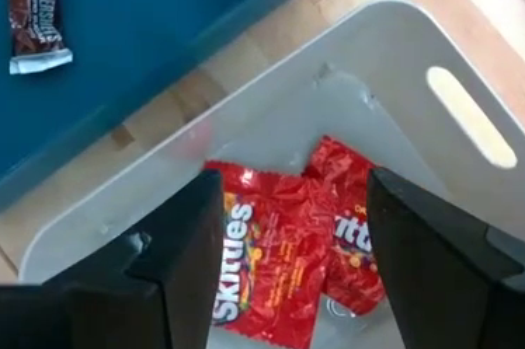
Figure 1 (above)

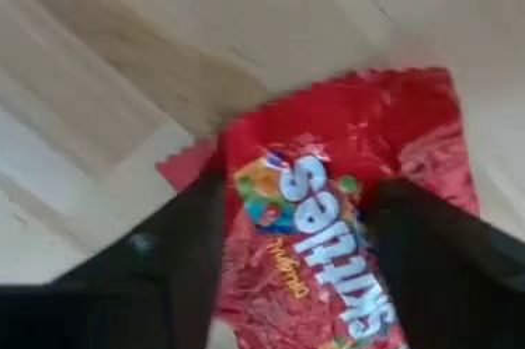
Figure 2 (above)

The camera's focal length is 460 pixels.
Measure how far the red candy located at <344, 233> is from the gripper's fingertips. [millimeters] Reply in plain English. My estimate: 12 millimetres.
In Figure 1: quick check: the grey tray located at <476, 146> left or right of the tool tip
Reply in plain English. I'm going with right.
